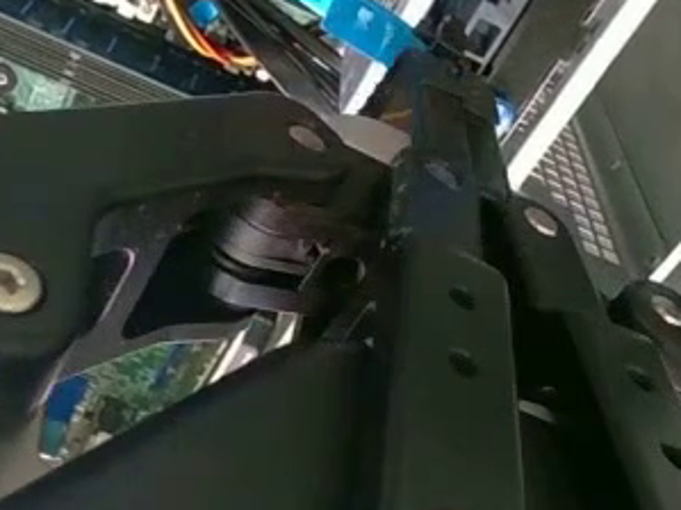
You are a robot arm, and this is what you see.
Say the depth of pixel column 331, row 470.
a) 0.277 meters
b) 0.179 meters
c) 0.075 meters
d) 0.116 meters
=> c
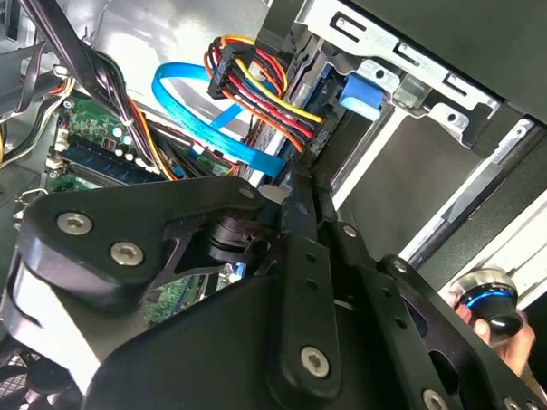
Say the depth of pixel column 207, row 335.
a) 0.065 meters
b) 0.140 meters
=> a
